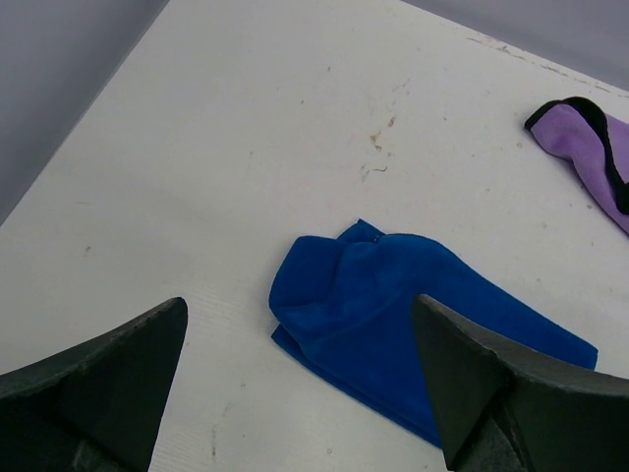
Input: I'd like the distance from the camera to the blue towel at x=393, y=315.
Output: 36.6 cm
Input: Of the two, the point at x=21, y=242 and the point at x=415, y=140, which one is farther back?
Output: The point at x=415, y=140
Input: How far is the blue towel at x=393, y=315 located from the purple towel at x=591, y=147?
Output: 31.8 cm
